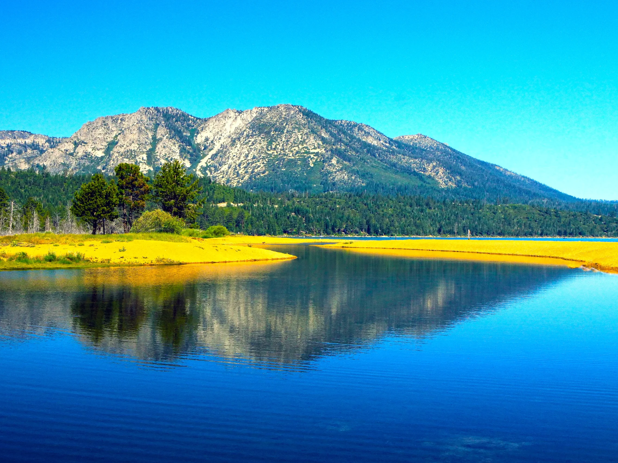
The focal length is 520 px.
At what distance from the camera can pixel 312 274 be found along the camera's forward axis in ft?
224

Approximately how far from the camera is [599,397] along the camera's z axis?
18.7 meters

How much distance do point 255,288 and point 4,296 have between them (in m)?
20.7

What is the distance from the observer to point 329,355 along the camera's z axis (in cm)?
2476

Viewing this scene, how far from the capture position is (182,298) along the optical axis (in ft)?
138

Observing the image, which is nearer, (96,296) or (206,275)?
(96,296)

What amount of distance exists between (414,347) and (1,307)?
27803mm

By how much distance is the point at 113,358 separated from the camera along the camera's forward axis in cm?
2341

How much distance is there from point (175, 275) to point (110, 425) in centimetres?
4577

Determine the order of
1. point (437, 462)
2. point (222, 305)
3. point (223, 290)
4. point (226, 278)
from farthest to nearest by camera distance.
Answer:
point (226, 278) > point (223, 290) > point (222, 305) > point (437, 462)

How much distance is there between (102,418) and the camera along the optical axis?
16070 mm

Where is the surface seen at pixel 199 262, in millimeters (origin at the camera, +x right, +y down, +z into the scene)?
(-16636, 4749, 79918)

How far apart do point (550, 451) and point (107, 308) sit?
30.5m

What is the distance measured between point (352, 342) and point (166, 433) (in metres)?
14.1

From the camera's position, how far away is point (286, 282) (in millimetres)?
56933

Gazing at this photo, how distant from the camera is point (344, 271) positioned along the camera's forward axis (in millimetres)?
73566

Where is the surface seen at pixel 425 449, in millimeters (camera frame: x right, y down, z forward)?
(3179, 5950, 14251)

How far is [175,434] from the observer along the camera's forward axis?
15.0 metres

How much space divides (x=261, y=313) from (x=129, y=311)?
8922 mm

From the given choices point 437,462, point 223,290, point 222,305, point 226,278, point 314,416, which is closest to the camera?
point 437,462

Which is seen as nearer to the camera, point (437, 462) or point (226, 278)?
point (437, 462)

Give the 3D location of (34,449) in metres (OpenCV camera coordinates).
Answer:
(-7.29, 5.81, 13.92)

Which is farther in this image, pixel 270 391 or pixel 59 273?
pixel 59 273
